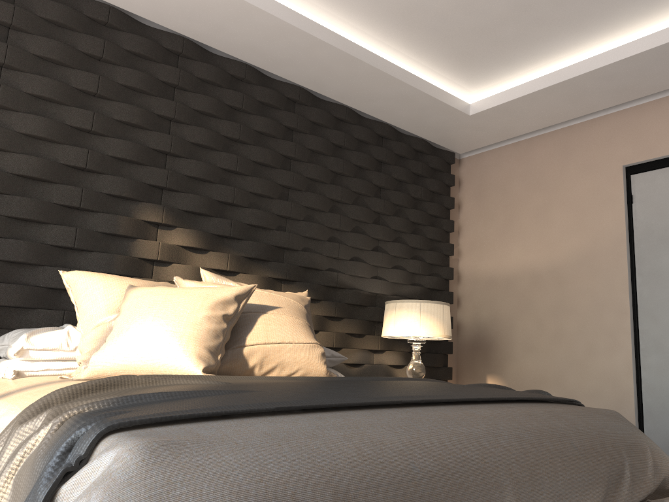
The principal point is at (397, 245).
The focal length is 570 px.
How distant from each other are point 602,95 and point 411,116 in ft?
4.35

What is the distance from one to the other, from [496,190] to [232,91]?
225 centimetres

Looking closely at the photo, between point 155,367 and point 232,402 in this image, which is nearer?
point 232,402

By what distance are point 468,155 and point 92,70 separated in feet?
9.87

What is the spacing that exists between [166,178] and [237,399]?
214 cm

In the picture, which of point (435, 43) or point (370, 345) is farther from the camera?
point (370, 345)

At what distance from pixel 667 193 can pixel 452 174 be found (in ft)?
5.65

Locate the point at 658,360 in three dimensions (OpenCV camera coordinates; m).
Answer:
(1.64, 0.72, 3.61)

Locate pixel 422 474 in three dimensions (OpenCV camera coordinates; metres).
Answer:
(0.05, 0.47, 1.19)

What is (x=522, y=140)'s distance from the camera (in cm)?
461

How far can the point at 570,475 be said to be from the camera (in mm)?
1542

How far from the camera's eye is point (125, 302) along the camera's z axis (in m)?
2.14

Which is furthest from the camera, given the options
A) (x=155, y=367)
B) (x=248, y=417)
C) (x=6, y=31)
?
(x=6, y=31)

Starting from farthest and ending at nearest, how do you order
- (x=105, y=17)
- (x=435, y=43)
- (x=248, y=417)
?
(x=435, y=43) > (x=105, y=17) > (x=248, y=417)

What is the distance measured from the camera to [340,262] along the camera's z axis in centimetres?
393

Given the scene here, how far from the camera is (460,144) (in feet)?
15.6

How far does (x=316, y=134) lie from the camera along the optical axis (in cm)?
392

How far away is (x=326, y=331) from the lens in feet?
12.4

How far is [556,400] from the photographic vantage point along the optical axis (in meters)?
2.05

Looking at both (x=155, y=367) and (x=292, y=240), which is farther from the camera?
(x=292, y=240)

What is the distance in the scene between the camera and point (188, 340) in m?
1.94

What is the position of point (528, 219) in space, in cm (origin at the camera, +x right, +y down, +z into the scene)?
(101, -20, 444)

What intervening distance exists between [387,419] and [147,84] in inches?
99.9
